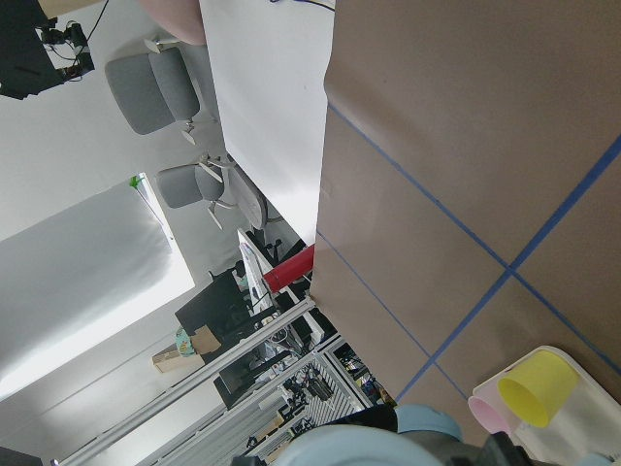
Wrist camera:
The estimated depth of the surface at (475, 228) from the camera is 24.4 inches.
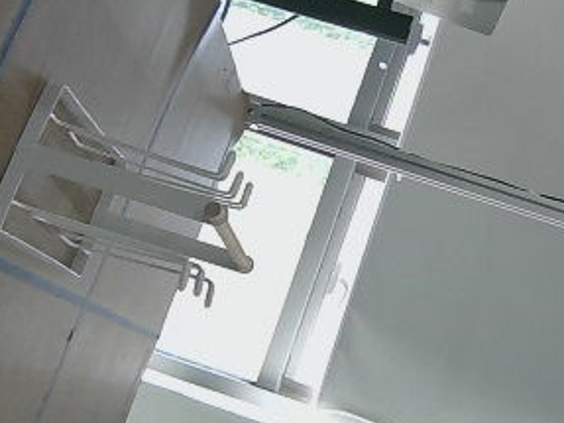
The estimated depth of the surface at (531, 364) from the camera is 99.3 inches.
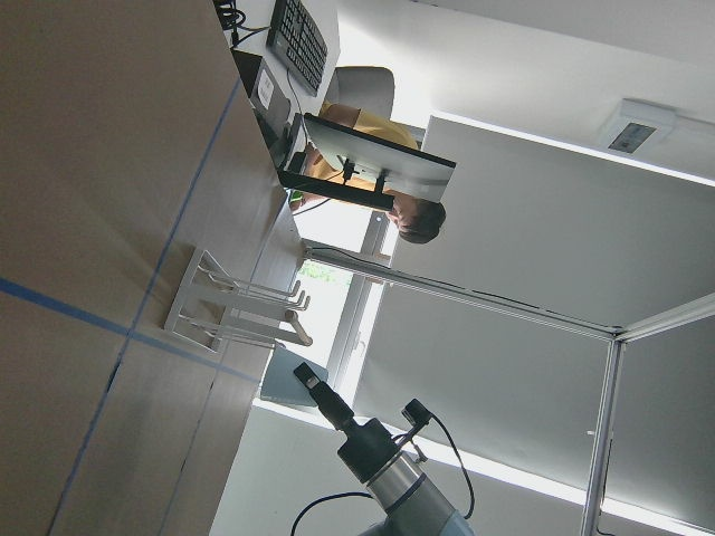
The estimated depth of the surface at (495, 17) from the camera is 83.1 inches.
